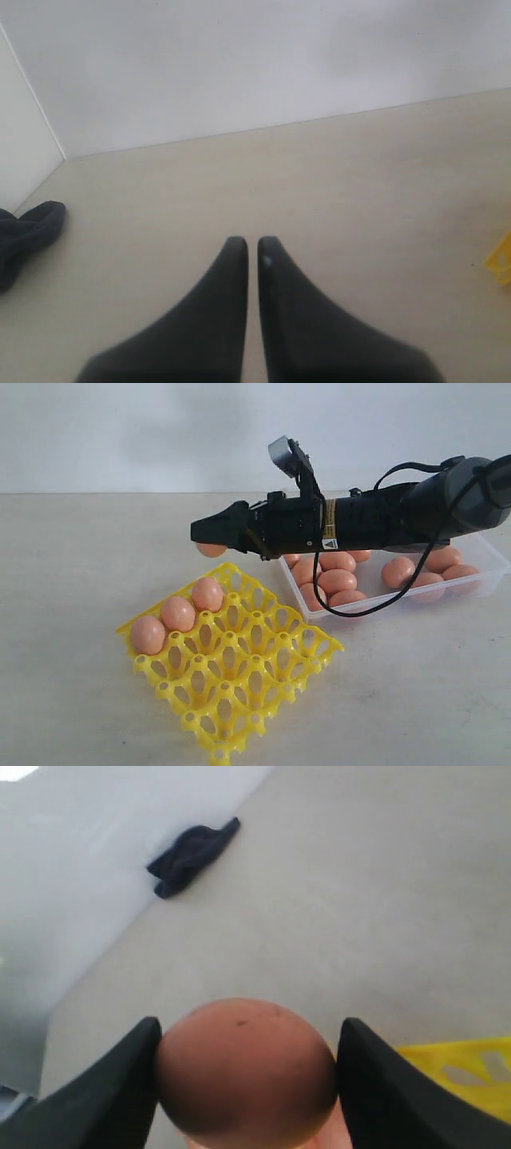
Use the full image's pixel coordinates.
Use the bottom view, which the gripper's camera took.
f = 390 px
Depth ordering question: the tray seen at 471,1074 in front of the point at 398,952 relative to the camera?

yes

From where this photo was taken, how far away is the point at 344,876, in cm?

Roughly 41.2 centimeters.

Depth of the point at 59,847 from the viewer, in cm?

The depth is 72.2 centimeters.

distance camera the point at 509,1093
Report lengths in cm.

Its depth is about 18.2 centimeters.

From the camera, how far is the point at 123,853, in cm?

77.3 centimeters.

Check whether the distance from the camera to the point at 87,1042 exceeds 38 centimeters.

yes

